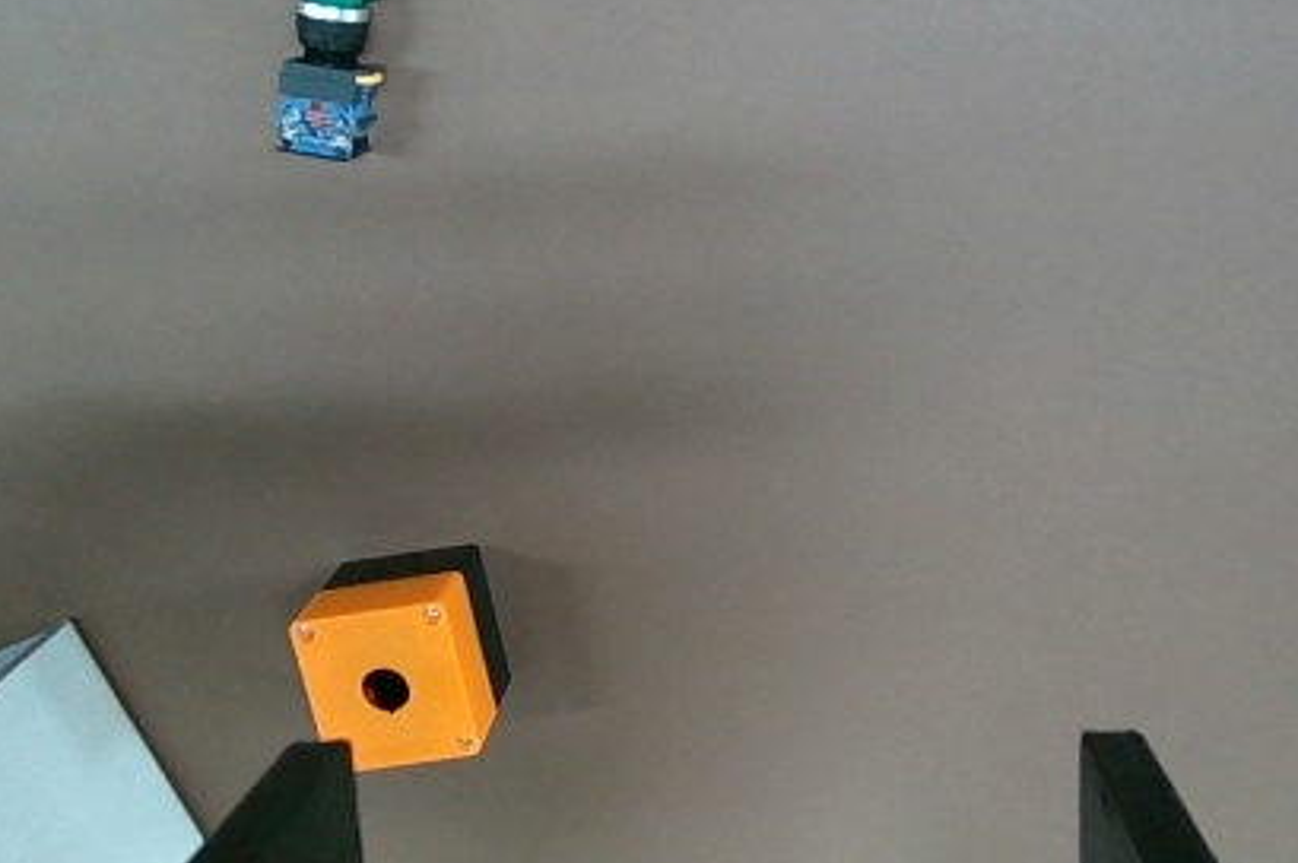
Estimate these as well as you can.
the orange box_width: 92 millimetres.
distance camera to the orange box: 546 millimetres.
